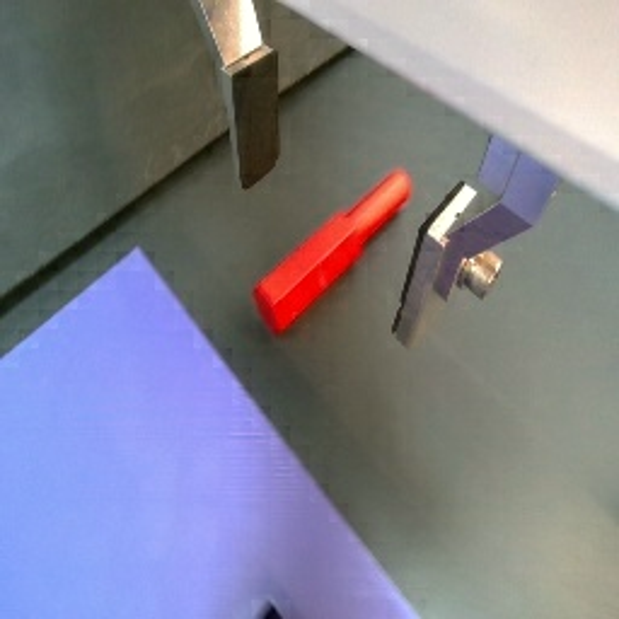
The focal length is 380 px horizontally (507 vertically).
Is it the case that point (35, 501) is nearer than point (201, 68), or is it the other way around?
point (35, 501)

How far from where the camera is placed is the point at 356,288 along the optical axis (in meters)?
0.20

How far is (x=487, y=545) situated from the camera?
0.481ft

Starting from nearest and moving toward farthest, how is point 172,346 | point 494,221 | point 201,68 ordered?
point 494,221 < point 172,346 < point 201,68

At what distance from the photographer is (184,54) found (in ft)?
0.74

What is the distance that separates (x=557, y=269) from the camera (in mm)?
206

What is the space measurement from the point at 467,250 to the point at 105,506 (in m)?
0.11

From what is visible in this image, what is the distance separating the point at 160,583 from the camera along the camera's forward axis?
93 mm

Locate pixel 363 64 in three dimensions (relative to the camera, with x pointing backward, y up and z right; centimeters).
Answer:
(-29.2, 14.4, 4.8)

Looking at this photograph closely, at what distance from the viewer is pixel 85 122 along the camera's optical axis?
0.20 m

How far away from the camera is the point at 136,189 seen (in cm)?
21.6

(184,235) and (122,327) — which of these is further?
(184,235)

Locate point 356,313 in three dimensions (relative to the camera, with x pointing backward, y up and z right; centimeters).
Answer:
(-19.3, 0.0, 2.8)

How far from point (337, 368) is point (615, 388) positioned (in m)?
0.13

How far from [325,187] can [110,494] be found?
0.573 feet

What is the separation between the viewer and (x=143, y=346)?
0.12 meters

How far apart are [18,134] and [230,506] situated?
18.3 cm

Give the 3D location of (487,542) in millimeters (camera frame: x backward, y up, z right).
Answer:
(-147, -68, 73)

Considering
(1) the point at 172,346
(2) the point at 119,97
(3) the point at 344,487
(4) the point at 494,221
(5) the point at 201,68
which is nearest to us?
(4) the point at 494,221

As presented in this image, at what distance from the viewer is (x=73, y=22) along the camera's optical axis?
0.642 ft

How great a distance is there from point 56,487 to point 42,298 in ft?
0.40

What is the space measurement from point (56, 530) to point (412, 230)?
0.627 ft

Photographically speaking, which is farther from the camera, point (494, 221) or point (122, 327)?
point (122, 327)
